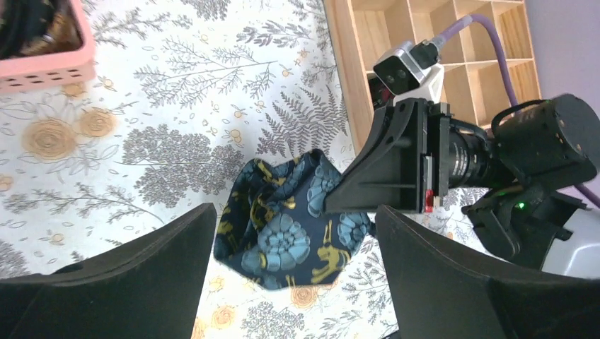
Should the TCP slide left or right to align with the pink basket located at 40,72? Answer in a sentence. Compared with the jaws, the pink basket is off to the left.
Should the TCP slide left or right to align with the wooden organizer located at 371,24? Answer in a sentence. Compared with the jaws, the wooden organizer is off to the right.
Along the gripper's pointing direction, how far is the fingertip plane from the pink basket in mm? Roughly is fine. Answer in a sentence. Looking down the gripper's axis, the fingertips are behind the pink basket by 118 mm.
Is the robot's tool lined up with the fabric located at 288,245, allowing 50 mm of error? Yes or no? No.
